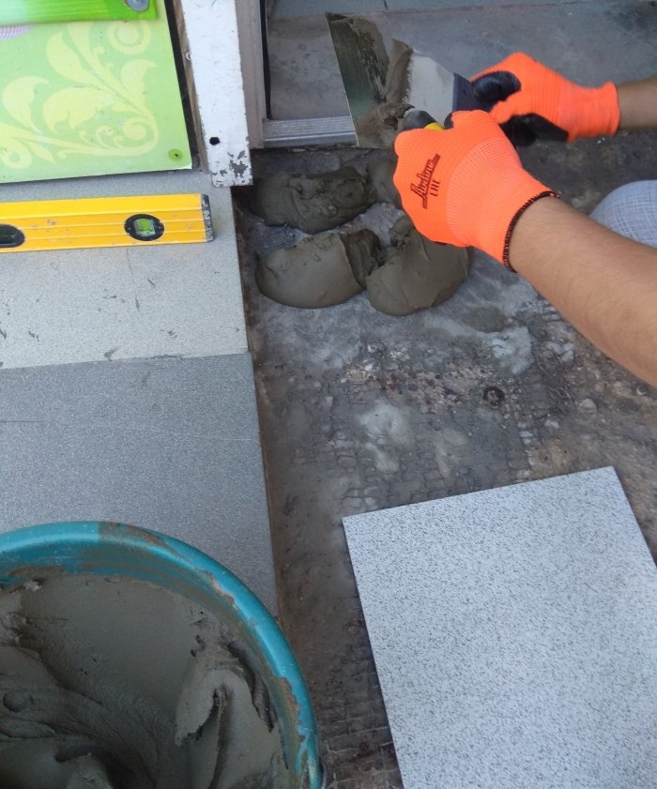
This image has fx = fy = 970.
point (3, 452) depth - 898 millimetres
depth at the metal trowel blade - 1055 millimetres
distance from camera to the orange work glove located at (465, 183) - 839 millimetres
